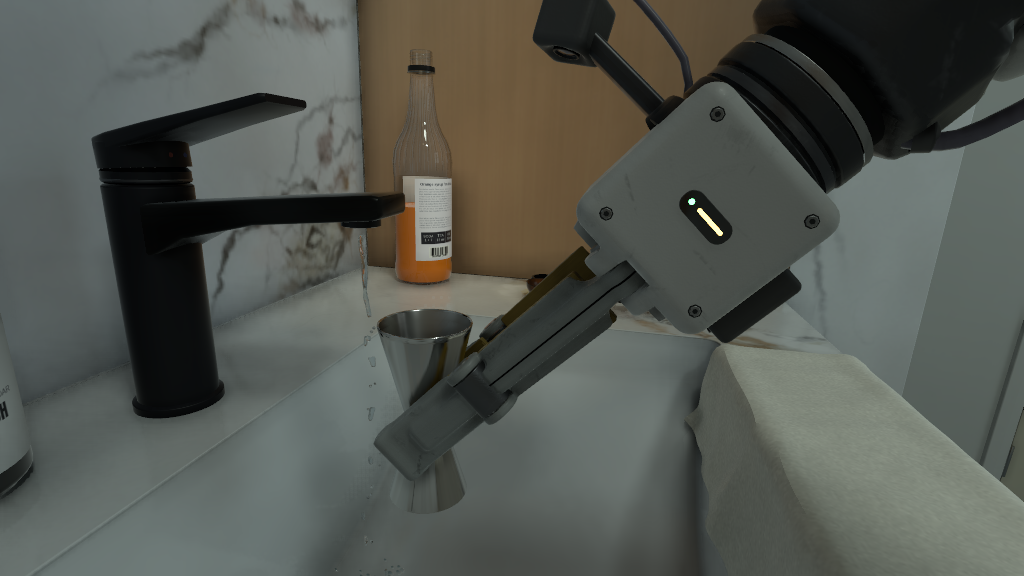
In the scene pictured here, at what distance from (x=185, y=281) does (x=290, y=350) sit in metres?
0.130

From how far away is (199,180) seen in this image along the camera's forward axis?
433mm

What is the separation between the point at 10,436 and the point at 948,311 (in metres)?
1.689

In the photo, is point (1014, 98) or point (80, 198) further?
point (1014, 98)

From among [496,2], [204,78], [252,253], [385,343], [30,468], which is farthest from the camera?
[496,2]

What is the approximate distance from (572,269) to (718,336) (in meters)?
0.074

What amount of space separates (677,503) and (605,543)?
7.3cm

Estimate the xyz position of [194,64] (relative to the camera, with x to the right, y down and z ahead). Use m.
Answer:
(-0.265, -0.187, 0.418)

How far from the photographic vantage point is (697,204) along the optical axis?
5.94 inches

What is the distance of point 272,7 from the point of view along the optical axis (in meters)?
0.501

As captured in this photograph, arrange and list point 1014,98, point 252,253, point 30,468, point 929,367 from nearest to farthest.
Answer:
point 30,468, point 252,253, point 1014,98, point 929,367

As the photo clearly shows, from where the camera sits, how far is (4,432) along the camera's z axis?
0.231m

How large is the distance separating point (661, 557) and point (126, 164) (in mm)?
440

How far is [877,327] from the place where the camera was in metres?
0.610

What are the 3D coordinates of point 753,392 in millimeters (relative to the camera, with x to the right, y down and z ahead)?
(173, 75, 358)

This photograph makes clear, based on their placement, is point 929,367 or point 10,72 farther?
point 929,367

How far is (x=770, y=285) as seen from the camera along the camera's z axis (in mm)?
184

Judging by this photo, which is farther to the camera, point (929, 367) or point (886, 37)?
point (929, 367)

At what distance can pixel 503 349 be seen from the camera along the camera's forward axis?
195 mm

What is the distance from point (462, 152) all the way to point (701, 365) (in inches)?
15.80

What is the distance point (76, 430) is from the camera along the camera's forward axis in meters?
0.291

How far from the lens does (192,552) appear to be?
0.871ft

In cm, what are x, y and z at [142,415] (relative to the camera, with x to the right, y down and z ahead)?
(-22.7, 7.8, 30.8)
